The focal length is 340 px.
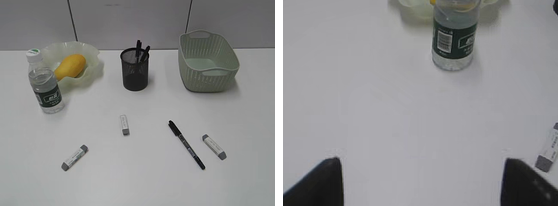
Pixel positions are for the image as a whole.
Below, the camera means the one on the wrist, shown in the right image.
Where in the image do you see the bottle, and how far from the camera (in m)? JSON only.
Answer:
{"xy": [455, 11], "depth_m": 0.405}

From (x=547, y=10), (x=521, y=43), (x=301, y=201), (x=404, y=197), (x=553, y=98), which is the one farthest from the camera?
(x=547, y=10)

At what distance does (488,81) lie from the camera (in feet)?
1.533

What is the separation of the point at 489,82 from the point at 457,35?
0.085 meters

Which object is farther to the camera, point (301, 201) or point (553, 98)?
point (553, 98)

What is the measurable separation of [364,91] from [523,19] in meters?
0.288

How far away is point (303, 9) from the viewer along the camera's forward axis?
57.1cm

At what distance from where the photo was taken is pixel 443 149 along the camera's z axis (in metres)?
0.399

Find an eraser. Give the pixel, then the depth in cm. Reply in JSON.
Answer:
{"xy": [552, 146], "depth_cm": 39.2}

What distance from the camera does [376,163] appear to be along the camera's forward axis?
38.7cm

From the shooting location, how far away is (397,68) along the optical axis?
0.483m

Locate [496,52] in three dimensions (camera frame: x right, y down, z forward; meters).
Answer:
(0.113, -0.075, 0.504)

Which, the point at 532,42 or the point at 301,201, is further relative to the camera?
the point at 532,42

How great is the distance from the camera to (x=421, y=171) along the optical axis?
0.381m

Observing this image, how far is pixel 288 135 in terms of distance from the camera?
41.0 centimetres

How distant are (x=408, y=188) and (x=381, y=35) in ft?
0.848

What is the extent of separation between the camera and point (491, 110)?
436mm

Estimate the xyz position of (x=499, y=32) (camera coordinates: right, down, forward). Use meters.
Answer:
(0.124, -0.110, 0.532)

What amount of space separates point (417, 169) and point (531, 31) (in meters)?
0.299
